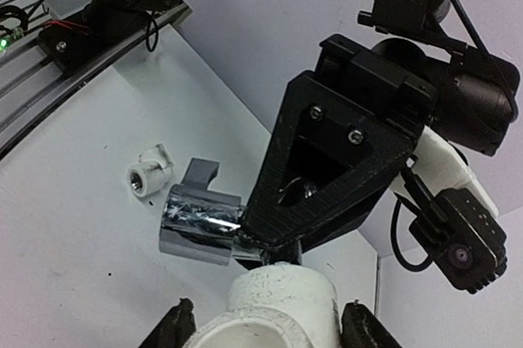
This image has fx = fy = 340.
Making a collage where they overlap and the real depth order is kept, which of the chrome faucet near (196,227) or the white fitting near (273,330) goes behind? Answer in JSON. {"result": "the chrome faucet"}
Flicking between left and right images of a stereo camera here, which would appear to jump more: the white fitting near (273,330) or the chrome faucet near (196,227)? Answer in JSON. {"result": "the white fitting"}
